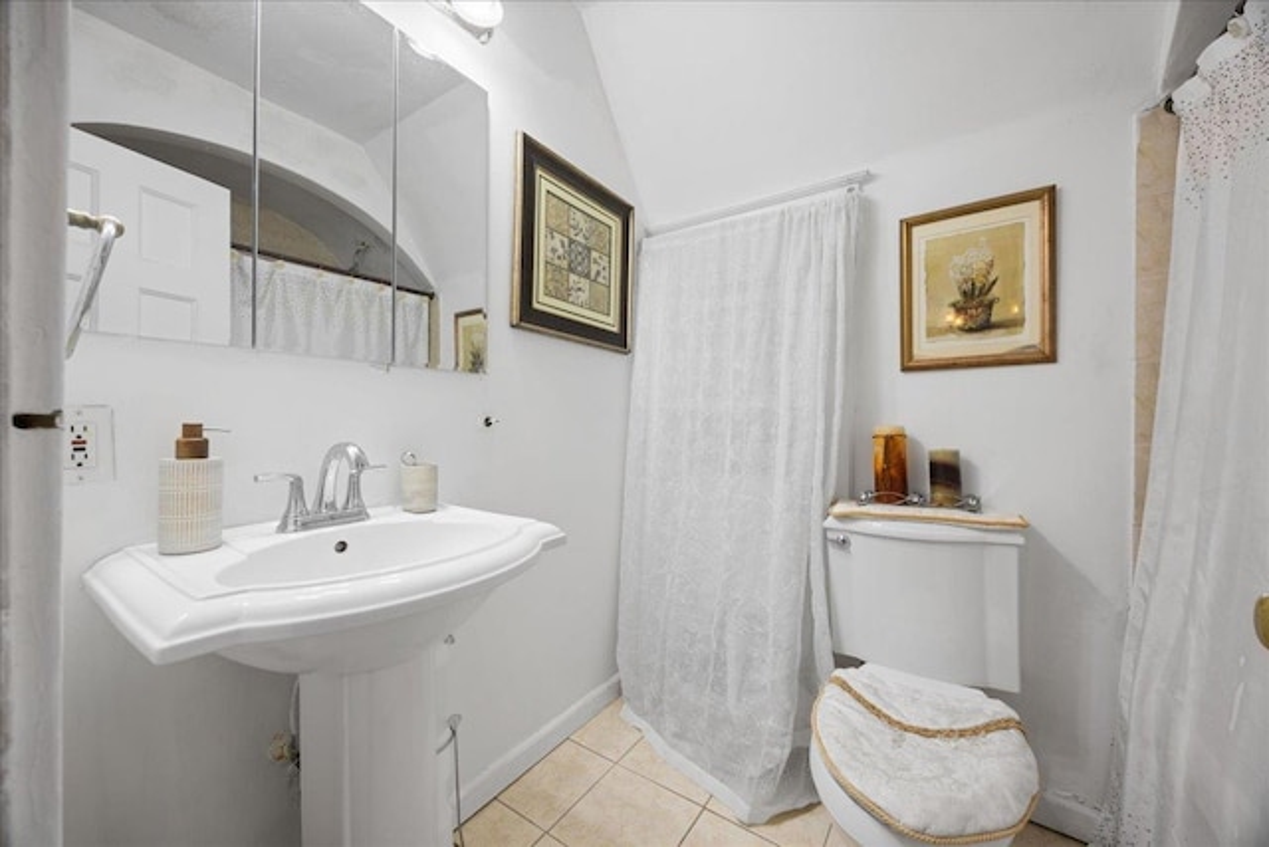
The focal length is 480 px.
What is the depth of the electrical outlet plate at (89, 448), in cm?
72.3
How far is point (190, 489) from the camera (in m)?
0.75
